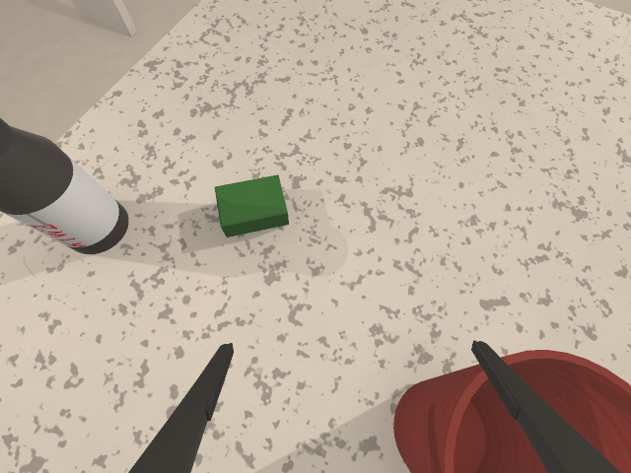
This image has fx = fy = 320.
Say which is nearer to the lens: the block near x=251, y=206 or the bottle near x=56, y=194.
That's the bottle.

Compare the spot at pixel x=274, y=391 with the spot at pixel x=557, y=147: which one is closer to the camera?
The spot at pixel x=274, y=391 is nearer.

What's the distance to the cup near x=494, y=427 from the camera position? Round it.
Roughly 8 inches from the viewpoint.

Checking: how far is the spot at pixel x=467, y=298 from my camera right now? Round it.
The spot at pixel x=467, y=298 sits about 9 inches away.

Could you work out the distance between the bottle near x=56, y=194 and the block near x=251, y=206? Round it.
My estimate is 4 inches.

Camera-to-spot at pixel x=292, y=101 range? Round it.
Its depth is about 12 inches.

